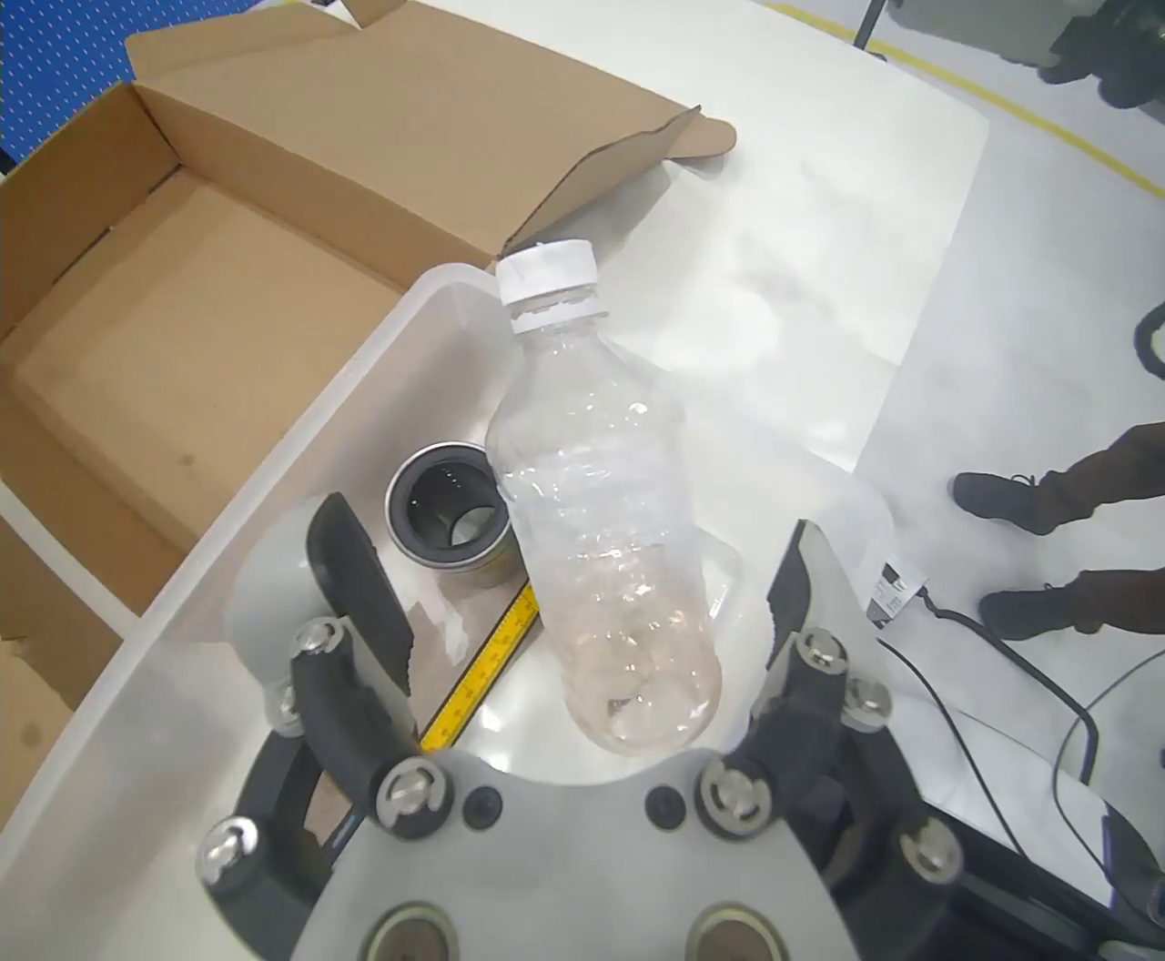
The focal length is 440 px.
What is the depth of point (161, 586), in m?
0.192
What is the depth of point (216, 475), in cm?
24.1
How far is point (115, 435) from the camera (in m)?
0.246
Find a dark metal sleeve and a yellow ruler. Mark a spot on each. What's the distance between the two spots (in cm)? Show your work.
Dark metal sleeve: pixel (445, 518), depth ≈ 20.8 cm
Yellow ruler: pixel (483, 670), depth ≈ 20.4 cm
Offset in the image plane ≈ 7.4 cm
Depth offset = 20.8 − 20.4 = 0.4 cm
Distance = √(offset in the image plane² + depth offset²) = √(7.4² + 0.4²) = 7.4 cm
